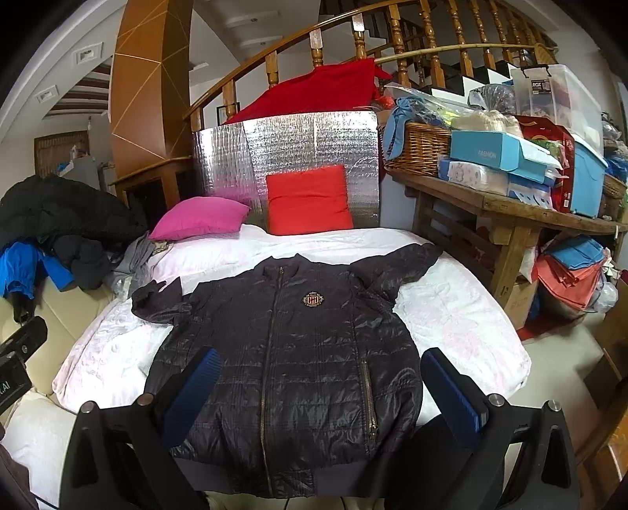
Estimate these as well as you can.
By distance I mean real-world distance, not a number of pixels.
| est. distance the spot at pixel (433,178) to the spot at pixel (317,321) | 69 centimetres. |
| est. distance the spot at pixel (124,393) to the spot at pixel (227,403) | 26 centimetres. |
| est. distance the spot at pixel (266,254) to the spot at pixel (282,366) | 55 centimetres. |
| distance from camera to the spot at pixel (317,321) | 50 centimetres. |
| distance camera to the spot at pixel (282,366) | 41 centimetres. |
